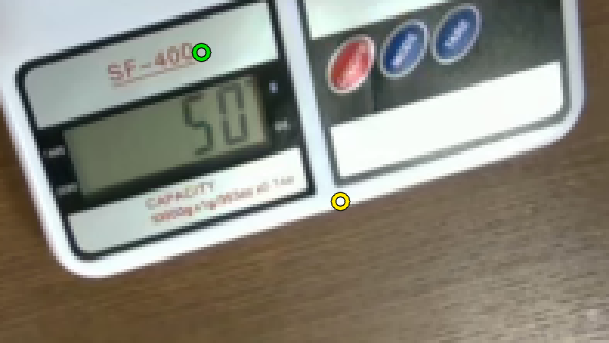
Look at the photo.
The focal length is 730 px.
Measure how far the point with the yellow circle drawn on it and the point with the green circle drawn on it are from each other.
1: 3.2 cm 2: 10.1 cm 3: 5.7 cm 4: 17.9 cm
3
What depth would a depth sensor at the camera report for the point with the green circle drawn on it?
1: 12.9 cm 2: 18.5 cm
2
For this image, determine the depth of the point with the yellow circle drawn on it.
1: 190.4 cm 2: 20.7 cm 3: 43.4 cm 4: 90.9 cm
2
